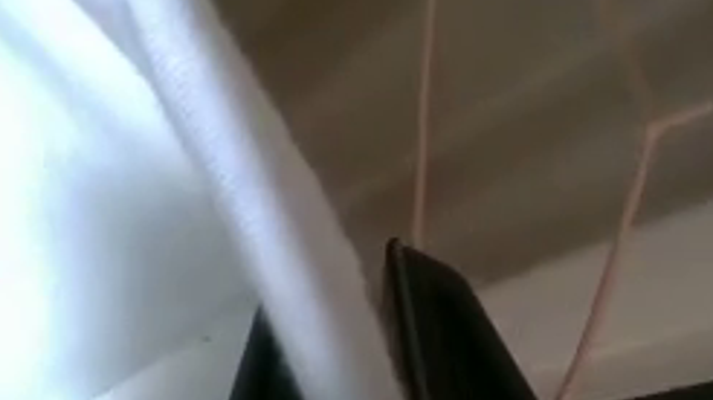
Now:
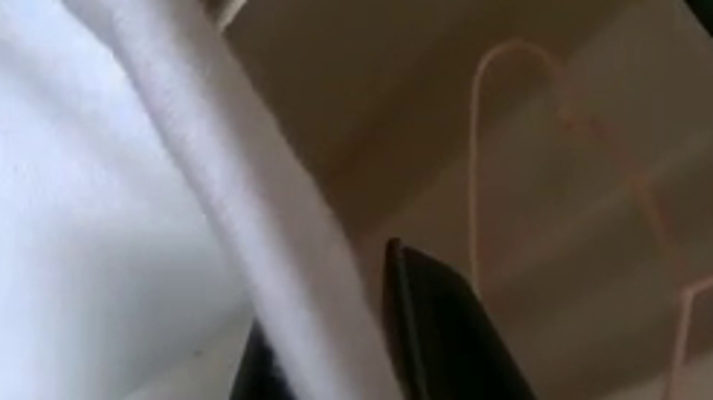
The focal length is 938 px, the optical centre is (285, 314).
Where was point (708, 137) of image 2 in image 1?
out of view
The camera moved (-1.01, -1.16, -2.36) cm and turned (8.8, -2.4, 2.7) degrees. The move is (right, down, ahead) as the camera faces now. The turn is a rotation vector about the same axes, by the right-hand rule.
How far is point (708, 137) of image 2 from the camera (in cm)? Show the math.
Match in image 1: out of view, so can't triangulate
Depth ~ 51.4 cm
